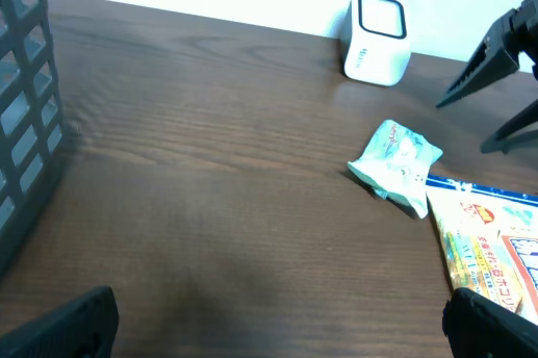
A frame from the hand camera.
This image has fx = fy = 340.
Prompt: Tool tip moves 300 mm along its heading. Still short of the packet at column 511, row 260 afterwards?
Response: No

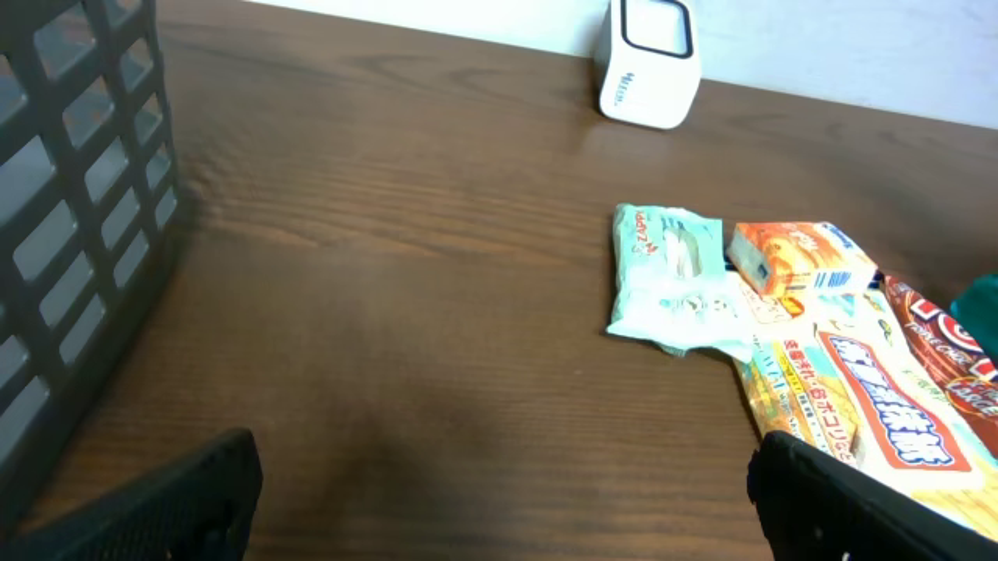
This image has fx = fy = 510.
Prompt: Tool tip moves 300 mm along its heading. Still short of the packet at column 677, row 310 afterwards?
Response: No

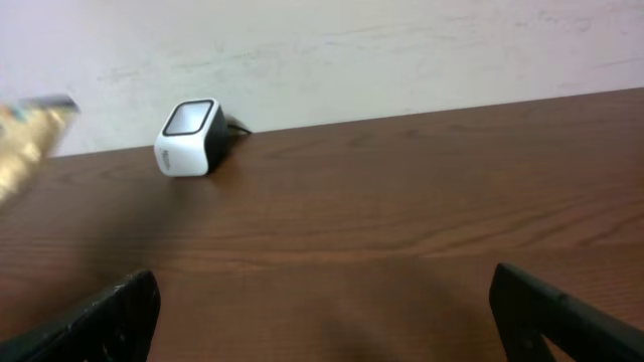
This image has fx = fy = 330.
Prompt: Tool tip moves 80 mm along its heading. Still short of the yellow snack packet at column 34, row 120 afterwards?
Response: Yes

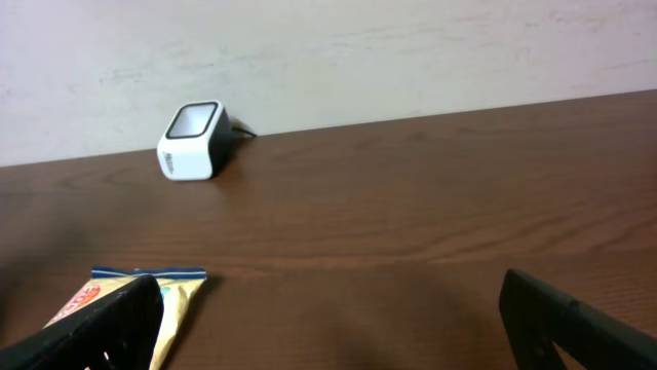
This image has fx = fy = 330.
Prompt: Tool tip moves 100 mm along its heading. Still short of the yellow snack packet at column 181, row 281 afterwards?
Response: Yes

